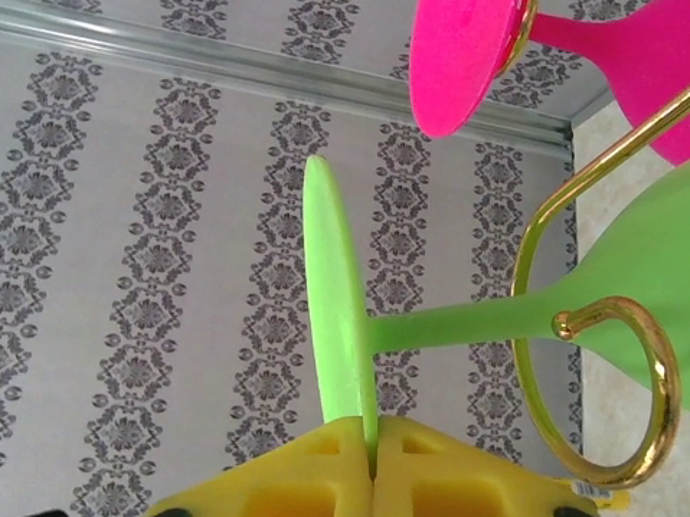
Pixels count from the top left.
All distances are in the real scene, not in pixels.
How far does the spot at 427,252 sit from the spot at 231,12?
That's roughly 355 millimetres.
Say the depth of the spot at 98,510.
About 555 millimetres from the camera.
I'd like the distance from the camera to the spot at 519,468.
About 73 millimetres from the camera.
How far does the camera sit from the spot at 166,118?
Somewhere near 654 millimetres.
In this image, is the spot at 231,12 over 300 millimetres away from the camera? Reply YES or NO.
YES
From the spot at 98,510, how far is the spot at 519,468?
Roughly 586 millimetres in a straight line.
